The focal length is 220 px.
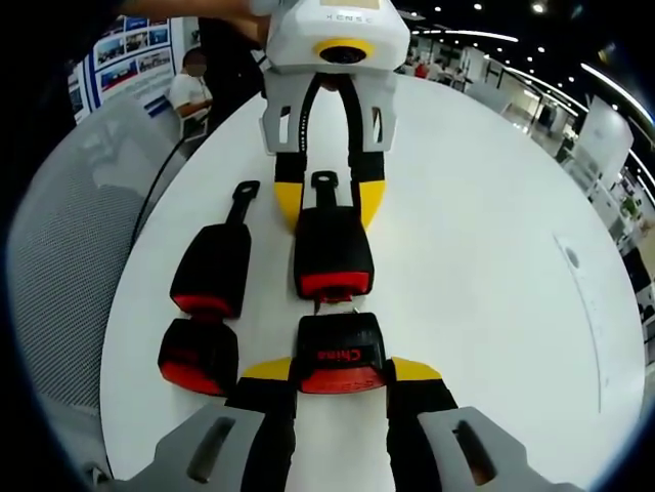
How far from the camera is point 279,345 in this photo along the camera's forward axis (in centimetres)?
13.4

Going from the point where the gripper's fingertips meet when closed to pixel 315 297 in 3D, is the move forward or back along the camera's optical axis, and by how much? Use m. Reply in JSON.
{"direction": "forward", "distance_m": 0.021}

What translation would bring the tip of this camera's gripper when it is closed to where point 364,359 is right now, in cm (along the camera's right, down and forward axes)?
(1.2, -0.8, -2.1)

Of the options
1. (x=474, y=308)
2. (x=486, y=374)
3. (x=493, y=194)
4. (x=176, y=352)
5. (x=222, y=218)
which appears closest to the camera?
(x=176, y=352)

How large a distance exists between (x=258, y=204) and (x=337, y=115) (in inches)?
11.76

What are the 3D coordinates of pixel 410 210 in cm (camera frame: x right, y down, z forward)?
(7.9, -4.7, 21.3)

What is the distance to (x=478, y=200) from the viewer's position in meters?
0.235

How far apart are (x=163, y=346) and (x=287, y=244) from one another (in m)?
0.128

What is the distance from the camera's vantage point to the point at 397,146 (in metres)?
0.301

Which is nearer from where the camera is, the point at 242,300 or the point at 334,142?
the point at 242,300

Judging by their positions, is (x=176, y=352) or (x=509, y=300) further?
(x=509, y=300)

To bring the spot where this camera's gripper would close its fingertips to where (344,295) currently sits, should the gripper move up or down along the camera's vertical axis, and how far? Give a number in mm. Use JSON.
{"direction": "up", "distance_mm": 35}

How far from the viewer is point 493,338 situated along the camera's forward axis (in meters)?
0.135

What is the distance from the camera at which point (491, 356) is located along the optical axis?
0.415 feet

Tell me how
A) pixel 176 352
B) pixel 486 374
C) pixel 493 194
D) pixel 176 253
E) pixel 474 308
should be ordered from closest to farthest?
pixel 176 352 → pixel 486 374 → pixel 474 308 → pixel 176 253 → pixel 493 194

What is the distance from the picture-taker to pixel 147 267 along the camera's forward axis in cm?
16.3

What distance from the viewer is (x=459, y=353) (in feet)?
0.429

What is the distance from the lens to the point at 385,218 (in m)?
0.204

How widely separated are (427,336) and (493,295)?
0.083m

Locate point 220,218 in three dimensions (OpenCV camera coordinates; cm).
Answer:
(-11.8, -3.8, 20.0)

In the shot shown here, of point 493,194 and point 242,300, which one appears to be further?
point 493,194

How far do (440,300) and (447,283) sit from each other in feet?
0.062

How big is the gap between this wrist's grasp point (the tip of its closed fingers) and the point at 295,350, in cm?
3.1

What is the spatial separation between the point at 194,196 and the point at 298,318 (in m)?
0.204

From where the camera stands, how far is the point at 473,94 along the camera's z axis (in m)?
1.037

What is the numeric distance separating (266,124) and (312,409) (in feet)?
0.629

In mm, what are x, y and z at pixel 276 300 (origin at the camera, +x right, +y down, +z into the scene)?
(-42, 33, 153)
